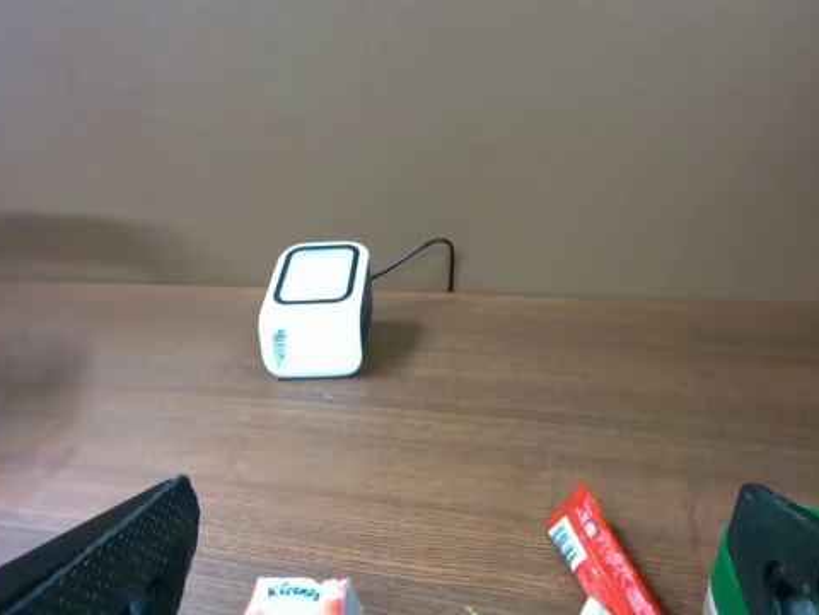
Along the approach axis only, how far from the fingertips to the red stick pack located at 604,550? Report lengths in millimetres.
136 mm more.
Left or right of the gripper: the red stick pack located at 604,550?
I'm going with right.
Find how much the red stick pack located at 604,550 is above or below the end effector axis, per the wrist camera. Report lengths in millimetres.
Go 163 mm down.
